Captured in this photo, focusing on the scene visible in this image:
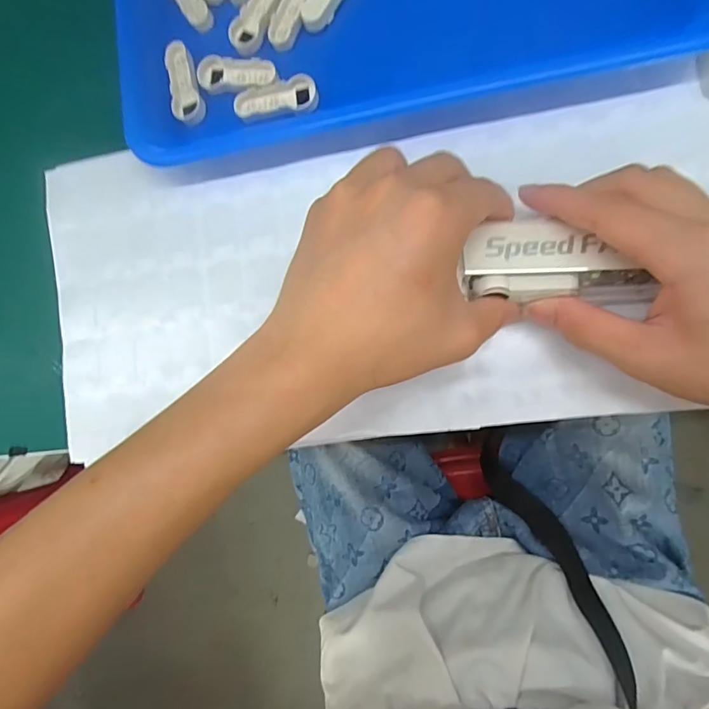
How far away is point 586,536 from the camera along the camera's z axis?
0.405 meters

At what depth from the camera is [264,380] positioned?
0.182m

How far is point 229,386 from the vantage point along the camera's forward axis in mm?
189

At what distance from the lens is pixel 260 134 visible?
28.9 centimetres

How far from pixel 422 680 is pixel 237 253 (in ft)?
1.152

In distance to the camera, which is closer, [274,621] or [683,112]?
[683,112]

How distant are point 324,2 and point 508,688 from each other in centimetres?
47.5

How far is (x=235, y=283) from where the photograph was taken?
29.3 centimetres

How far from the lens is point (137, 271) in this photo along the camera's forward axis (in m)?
0.307

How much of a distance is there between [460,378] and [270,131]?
0.189 m

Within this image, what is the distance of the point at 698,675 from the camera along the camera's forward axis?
0.364 metres

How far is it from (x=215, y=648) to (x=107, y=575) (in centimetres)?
104.2

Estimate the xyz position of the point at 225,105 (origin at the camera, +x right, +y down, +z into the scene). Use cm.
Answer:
(-8.1, -15.5, 29.3)

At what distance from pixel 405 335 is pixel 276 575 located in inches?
39.43

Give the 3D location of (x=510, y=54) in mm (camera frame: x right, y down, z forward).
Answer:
(91, -175, 275)

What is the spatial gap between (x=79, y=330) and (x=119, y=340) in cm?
3.1

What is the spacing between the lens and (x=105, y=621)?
190 mm

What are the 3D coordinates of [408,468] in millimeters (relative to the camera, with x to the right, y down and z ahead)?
(55, 115, 475)

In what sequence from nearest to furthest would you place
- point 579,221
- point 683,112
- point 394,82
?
point 579,221 < point 683,112 < point 394,82

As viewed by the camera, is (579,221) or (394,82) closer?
(579,221)

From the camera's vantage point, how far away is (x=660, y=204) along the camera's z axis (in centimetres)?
19.6

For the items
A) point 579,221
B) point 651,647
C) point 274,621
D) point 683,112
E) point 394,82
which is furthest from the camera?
point 274,621

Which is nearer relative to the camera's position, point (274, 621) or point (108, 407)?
point (108, 407)
